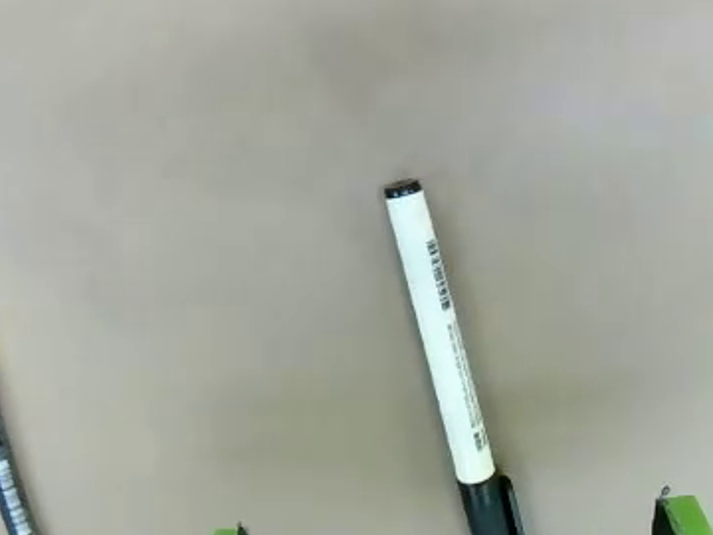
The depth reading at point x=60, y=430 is 8.6 inches.
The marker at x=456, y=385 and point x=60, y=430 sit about 5.1 inches from each other.
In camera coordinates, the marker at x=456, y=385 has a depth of 7.7 inches.
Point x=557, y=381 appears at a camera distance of 7.8 inches.
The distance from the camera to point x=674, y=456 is 7.9 inches.
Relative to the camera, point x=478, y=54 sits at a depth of 7.0 inches.
